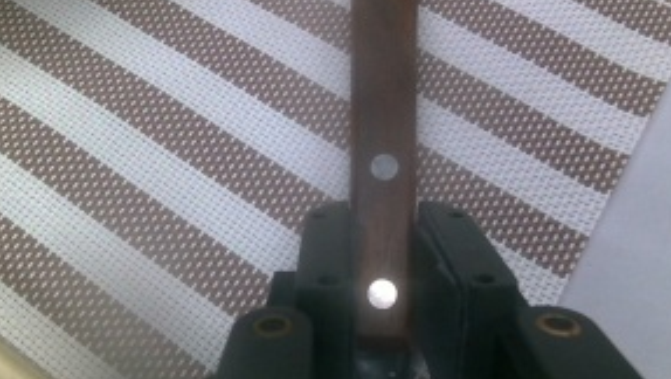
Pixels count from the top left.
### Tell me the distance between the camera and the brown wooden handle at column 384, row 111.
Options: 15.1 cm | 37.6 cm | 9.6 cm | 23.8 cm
9.6 cm

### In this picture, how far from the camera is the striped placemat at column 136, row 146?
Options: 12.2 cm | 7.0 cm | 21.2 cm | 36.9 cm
12.2 cm

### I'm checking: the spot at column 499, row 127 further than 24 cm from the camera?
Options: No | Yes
No

